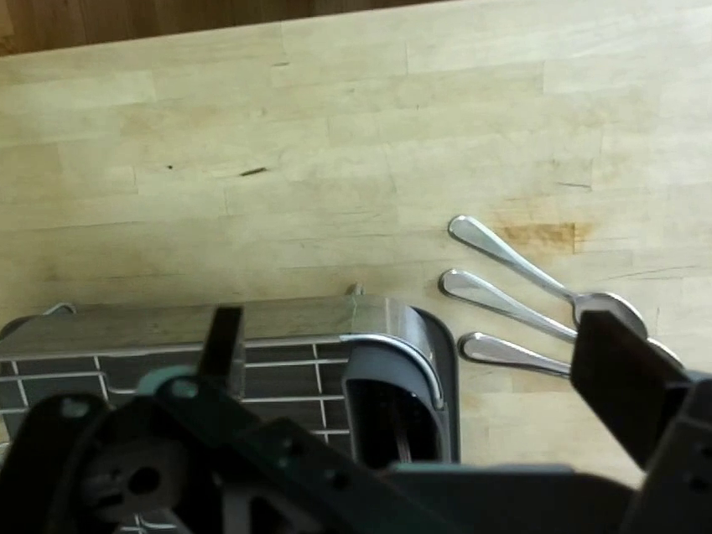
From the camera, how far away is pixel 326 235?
48.1cm

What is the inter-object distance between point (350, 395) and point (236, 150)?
8.47 inches

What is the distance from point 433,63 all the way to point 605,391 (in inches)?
13.07

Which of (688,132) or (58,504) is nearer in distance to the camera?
(58,504)

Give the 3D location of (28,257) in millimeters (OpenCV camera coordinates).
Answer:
(-281, -8, 501)

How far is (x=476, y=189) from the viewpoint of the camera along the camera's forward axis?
18.24 inches

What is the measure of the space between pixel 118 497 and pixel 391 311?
0.303 metres

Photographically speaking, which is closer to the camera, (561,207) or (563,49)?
(563,49)

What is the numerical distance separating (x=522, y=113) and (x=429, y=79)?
0.226ft

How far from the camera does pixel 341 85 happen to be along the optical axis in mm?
443

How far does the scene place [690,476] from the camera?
0.299 feet

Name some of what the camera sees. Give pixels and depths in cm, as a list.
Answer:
- dishrack [186,322]: 42.1 cm

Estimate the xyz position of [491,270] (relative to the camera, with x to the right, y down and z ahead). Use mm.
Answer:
(102, 2, 483)

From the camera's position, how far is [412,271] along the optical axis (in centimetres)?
48.6

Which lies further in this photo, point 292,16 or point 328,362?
point 292,16

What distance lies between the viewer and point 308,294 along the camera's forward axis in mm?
498

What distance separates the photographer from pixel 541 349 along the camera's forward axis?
1.644 ft

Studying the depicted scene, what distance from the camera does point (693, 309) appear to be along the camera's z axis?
19.07 inches
